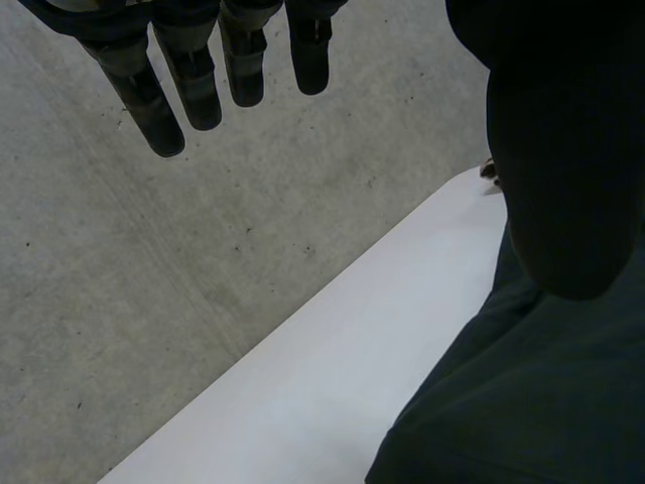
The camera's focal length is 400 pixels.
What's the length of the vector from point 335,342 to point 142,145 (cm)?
approximately 41.8 centimetres

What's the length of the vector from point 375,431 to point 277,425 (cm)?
approximately 13.4 centimetres

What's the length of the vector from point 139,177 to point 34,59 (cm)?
approximately 20.5 centimetres

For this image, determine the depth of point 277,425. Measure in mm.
approximately 412 millimetres

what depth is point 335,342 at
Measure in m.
approximately 0.503 metres

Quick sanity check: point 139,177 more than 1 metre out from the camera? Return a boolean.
false

